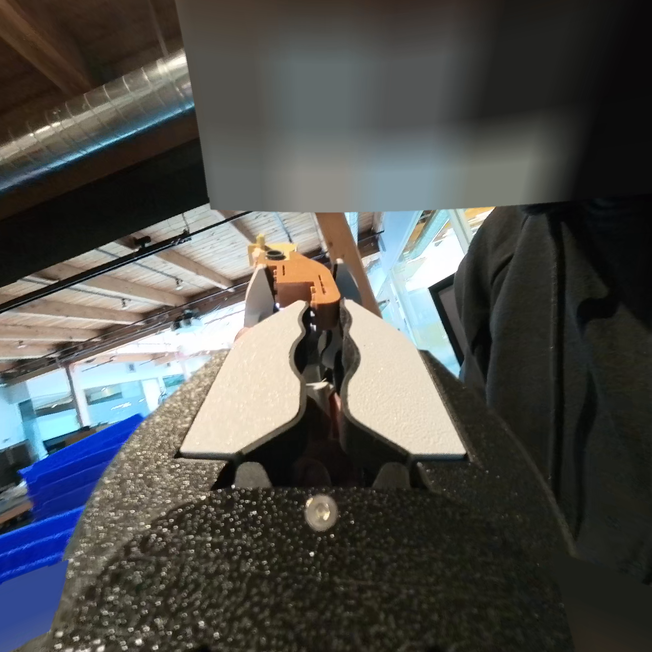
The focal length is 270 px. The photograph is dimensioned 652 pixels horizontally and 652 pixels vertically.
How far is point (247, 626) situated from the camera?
3.7 cm

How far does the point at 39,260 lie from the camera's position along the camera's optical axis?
223.7cm

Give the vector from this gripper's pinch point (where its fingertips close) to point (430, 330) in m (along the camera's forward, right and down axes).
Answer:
(4.653, 1.826, 0.085)

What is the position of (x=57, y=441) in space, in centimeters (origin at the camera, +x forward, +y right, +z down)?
(234.0, -229.7, 98.6)

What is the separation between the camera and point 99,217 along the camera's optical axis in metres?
2.171

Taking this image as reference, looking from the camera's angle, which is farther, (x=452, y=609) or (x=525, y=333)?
(x=525, y=333)

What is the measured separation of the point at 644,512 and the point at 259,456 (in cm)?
17.1

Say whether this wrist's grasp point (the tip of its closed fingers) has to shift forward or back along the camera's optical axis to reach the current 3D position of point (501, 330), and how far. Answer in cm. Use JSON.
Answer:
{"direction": "forward", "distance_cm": 7.0}

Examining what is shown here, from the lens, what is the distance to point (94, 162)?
6.581ft

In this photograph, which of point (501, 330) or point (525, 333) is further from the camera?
point (501, 330)

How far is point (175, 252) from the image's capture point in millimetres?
4543

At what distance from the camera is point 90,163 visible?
2.009 metres

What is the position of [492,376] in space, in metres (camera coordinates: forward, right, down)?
(0.216, 0.132, 0.040)

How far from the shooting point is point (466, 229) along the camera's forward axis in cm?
269.3

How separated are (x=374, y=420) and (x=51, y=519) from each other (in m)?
0.609

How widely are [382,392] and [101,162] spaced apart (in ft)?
9.327

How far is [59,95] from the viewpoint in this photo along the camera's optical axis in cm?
199.0

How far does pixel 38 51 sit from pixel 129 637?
2650 millimetres

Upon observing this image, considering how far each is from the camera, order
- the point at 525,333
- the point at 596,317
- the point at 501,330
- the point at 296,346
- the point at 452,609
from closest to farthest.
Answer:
the point at 452,609, the point at 296,346, the point at 596,317, the point at 525,333, the point at 501,330

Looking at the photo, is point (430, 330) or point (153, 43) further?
point (430, 330)

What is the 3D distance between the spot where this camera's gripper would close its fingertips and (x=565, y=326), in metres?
0.144

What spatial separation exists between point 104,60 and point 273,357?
9.890 feet

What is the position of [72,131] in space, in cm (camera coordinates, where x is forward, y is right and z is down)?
(155.9, -144.5, -111.0)

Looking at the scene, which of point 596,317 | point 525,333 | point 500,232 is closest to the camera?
point 596,317

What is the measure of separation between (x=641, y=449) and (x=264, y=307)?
19.0 centimetres

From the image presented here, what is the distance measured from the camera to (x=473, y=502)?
5.4cm

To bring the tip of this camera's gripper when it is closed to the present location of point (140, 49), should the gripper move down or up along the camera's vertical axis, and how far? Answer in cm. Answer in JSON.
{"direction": "up", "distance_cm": 191.8}
